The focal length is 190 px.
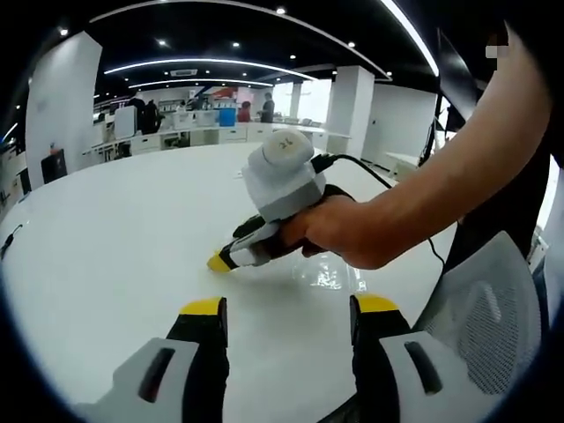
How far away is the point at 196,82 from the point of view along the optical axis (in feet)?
15.345

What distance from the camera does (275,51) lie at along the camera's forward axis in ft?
11.452

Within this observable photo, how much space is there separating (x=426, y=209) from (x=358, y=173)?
0.774 meters

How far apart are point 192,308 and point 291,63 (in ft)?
19.518

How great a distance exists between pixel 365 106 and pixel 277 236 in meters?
4.709

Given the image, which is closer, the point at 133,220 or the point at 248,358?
the point at 248,358

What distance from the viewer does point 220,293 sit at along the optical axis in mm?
219

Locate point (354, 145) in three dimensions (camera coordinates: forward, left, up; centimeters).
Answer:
(404.2, -162.5, 157.4)

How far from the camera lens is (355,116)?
3661 millimetres

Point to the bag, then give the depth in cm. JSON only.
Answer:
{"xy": [328, 271], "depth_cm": 27.9}

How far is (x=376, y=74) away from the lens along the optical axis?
11.118 feet

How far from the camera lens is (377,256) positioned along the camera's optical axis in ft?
0.464

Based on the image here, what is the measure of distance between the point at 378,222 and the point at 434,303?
0.248 metres

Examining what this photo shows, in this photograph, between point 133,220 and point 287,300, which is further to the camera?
point 133,220

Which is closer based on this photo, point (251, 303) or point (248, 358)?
point (248, 358)

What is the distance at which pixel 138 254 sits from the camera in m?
0.239

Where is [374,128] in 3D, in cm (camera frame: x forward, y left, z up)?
(435.2, -243.7, 230.5)

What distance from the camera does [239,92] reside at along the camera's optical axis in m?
5.426
